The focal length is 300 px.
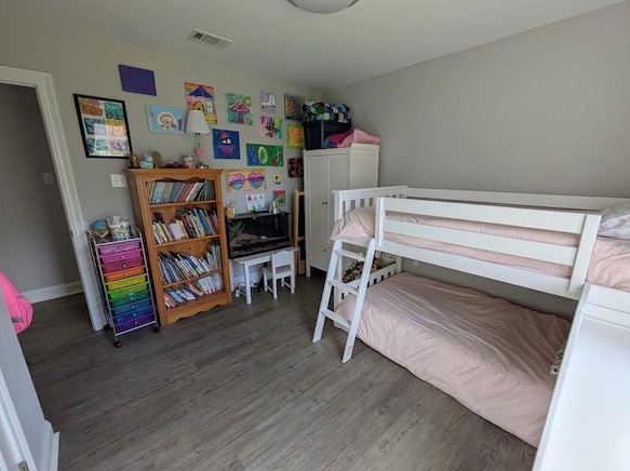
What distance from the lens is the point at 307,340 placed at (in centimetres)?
241

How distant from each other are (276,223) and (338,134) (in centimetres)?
120

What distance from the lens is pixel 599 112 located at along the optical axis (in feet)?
6.35

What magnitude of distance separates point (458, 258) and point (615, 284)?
0.65m

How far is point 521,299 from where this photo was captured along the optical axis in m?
2.38

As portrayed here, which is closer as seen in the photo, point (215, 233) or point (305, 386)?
point (305, 386)

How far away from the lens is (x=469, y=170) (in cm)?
258

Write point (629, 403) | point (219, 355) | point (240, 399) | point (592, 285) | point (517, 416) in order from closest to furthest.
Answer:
1. point (629, 403)
2. point (592, 285)
3. point (517, 416)
4. point (240, 399)
5. point (219, 355)

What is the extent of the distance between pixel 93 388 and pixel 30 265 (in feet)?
6.68

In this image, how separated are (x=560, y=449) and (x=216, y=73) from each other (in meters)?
3.51

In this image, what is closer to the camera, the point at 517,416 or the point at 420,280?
the point at 517,416

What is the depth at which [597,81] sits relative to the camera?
1.92m

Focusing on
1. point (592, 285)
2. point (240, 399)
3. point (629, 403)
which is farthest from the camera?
point (240, 399)

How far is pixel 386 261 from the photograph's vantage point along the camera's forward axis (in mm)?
3010

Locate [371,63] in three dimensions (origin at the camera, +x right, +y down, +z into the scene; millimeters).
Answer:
(526, -1597, 2803)

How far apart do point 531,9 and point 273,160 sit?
2.49 meters

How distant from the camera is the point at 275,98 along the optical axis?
3.35 m

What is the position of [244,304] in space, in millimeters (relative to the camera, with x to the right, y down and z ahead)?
(-718, 709, 3076)

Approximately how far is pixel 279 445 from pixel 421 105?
290cm

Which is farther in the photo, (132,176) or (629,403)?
(132,176)

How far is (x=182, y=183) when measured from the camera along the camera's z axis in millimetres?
2688

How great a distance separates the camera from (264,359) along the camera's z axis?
2204 millimetres

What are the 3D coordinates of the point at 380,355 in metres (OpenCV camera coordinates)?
(0.50, 0.91, 2.23)
